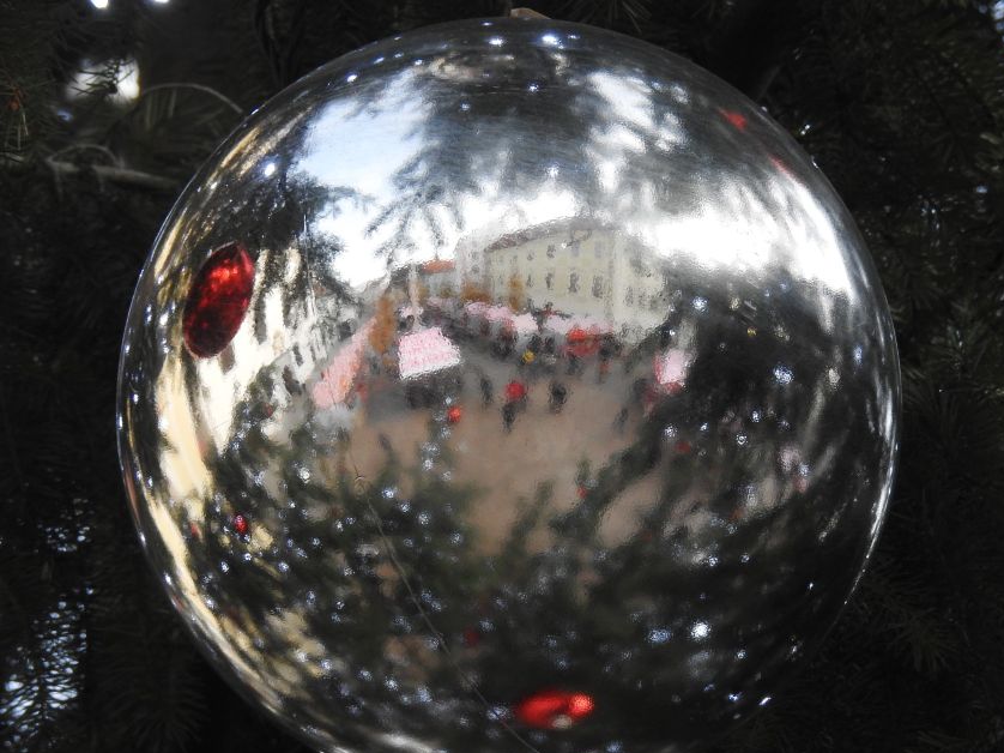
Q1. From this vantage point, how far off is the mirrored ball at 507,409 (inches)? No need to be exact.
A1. 21

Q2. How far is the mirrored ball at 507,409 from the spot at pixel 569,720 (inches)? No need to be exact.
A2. 4

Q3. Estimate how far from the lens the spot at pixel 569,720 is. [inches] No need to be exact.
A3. 23

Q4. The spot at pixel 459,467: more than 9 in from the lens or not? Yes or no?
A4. Yes.

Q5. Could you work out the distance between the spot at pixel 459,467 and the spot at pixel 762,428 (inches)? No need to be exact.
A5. 3

